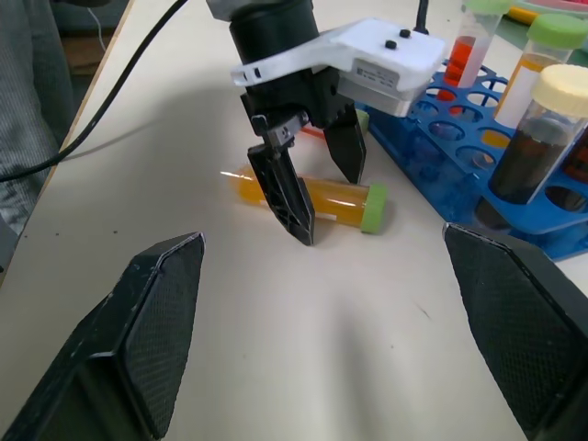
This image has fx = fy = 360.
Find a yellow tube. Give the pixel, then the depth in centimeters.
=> (338, 200), 24.7 cm
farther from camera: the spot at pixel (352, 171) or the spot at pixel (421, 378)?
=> the spot at pixel (352, 171)
